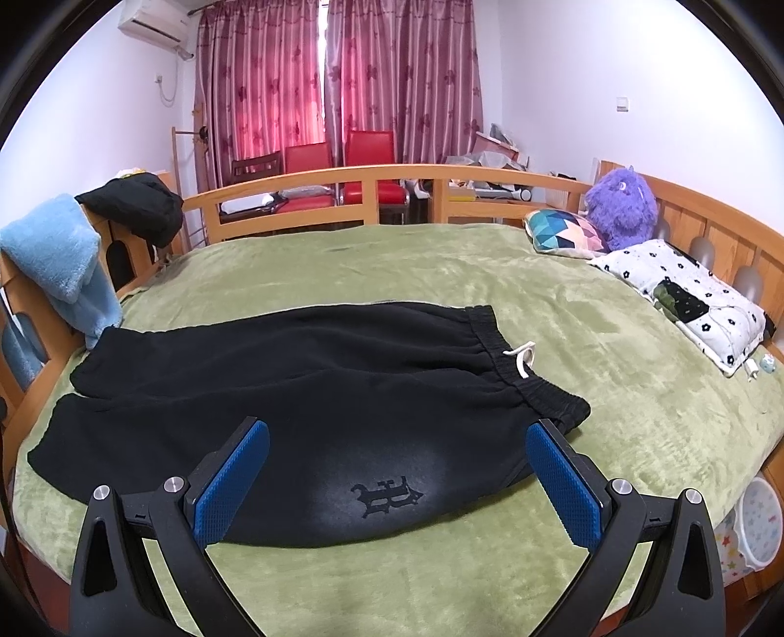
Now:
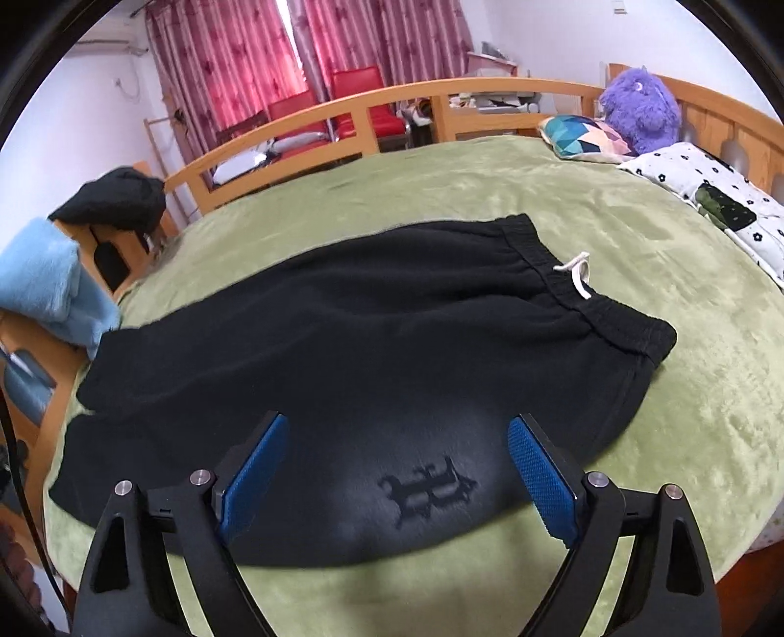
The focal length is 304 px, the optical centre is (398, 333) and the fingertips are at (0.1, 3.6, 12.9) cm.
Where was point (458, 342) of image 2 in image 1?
[421, 399]
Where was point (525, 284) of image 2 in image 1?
[478, 363]
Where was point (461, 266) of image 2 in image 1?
[432, 343]
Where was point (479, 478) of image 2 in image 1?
[425, 492]
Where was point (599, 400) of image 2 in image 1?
[519, 449]
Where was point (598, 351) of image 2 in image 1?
[525, 416]
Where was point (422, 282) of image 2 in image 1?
[399, 351]
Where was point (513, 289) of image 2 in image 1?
[468, 366]
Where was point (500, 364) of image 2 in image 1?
[450, 419]
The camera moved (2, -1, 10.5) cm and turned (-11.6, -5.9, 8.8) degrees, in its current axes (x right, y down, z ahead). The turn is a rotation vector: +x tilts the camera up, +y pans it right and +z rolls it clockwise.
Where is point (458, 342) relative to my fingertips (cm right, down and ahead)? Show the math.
In image 1: (421, 399)
Lens distortion: too large to triangulate
Estimated depth ~ 27.2 cm
Right of the camera = (x - centre x) * depth / focal length = (458 - 398) * 27.2 / 304 = 5.4 cm
Down from the camera = (y - centre y) * depth / focal length = (342 - 333) * 27.2 / 304 = 0.8 cm
Offset = (right, down, depth) - fingertips = (5.4, 0.8, 27.2) - (0.1, 3.6, 12.9) = (5.3, -2.8, 14.3) cm
Between the fingers? no
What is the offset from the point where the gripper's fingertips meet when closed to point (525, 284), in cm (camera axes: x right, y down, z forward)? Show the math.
In image 1: (478, 363)
Lens distortion: too large to triangulate
Estimated depth ~ 31.3 cm
Right of the camera ~ 14.1 cm
Down from the camera ~ -5.4 cm
Offset = (right, down, depth) - fingertips = (14.1, -5.4, 31.3) - (0.1, 3.6, 12.9) = (14.0, -9.0, 18.4) cm
Between the fingers? no
